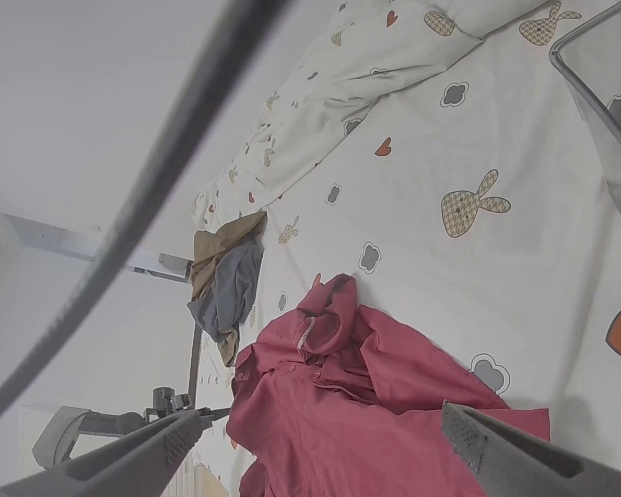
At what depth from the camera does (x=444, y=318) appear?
0.26 meters

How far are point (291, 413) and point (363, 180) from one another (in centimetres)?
41.9

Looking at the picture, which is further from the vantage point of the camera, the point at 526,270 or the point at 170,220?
the point at 170,220

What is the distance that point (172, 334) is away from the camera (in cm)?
306.5

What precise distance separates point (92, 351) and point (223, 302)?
119.12 inches

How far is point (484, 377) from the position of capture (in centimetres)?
20.4

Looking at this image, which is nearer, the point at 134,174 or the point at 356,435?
the point at 356,435

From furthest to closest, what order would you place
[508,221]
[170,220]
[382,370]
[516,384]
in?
[170,220], [382,370], [508,221], [516,384]

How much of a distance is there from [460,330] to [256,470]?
0.49 m

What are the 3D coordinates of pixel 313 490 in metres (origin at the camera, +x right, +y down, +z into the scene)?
(0.001, 0.363, 0.315)

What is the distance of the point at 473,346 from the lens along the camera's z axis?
22.4 centimetres

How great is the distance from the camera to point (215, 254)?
2.659 ft

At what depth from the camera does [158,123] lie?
3.780 feet

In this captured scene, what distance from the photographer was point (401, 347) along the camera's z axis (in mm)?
284

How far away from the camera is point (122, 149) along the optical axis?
1288 mm

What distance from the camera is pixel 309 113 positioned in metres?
0.58

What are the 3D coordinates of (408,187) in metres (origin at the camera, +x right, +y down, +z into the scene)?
(0.135, -0.087, 0.365)

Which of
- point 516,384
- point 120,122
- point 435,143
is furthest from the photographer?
point 120,122

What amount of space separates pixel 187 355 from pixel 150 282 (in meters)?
1.08

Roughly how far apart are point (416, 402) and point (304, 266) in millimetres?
368

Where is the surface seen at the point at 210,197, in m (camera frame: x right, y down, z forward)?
(-0.521, -0.271, 1.374)

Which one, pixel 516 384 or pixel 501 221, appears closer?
pixel 516 384

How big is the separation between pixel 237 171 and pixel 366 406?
3.467 ft
